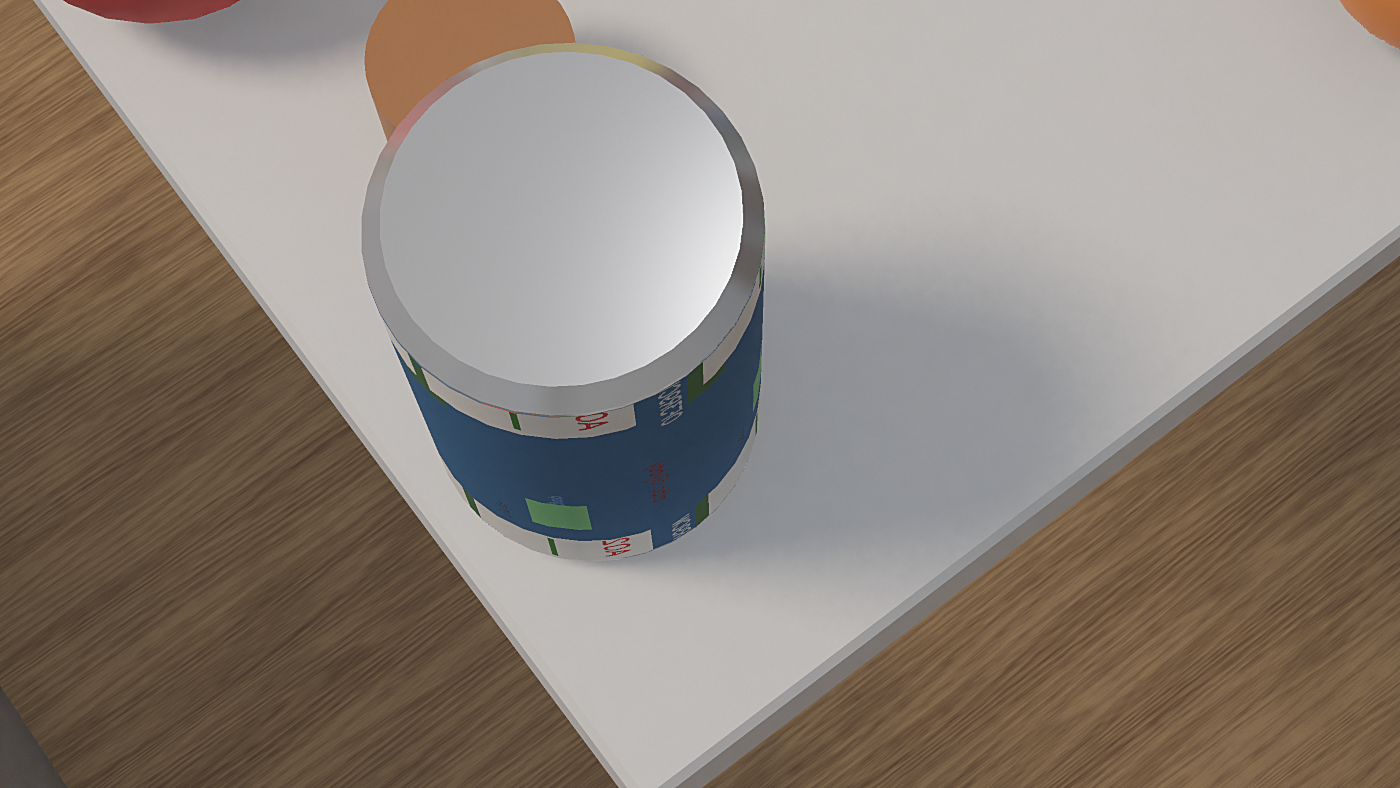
The distance between the lens and point [447, 69] is 49.6 cm.
From the look of it, the can at [575, 294] is 39.7 cm from the camera.
The depth of point [624, 103] is 40.9 cm.
